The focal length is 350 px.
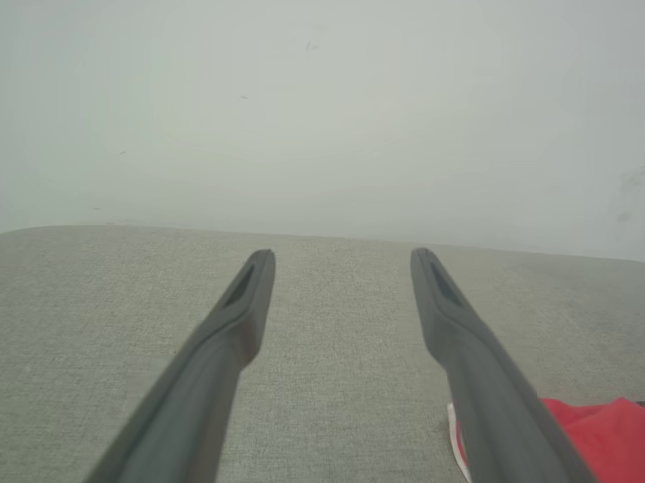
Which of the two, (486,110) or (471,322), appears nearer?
(471,322)

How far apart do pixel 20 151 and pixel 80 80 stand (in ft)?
0.575

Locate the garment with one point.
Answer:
(610, 443)

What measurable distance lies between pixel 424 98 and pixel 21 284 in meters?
0.610

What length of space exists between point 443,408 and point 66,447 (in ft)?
0.796

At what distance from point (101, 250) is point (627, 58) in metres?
0.917

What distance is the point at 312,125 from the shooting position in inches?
24.23

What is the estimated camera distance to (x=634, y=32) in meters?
0.558

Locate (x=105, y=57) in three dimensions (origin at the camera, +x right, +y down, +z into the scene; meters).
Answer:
(-0.341, -0.291, 0.558)

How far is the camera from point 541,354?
303 mm

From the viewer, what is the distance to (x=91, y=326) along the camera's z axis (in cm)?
29.8

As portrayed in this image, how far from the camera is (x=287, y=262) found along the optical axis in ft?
1.378

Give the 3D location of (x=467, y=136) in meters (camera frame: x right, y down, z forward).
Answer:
(0.277, -0.201, 0.635)

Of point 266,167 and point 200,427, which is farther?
point 266,167

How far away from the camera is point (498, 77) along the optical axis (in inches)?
23.12

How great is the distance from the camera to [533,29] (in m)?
0.554

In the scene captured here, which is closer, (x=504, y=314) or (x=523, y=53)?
(x=504, y=314)

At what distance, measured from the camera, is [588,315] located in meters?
0.368
